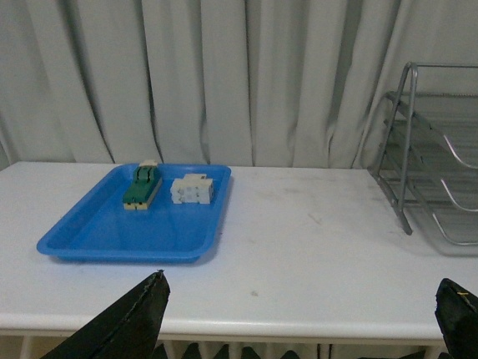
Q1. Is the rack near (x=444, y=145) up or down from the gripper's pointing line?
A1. down

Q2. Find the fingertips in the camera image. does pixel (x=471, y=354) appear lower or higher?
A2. lower

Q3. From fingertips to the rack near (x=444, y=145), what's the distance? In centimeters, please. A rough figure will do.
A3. 45 cm

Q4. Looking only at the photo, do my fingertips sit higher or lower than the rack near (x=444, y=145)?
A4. lower

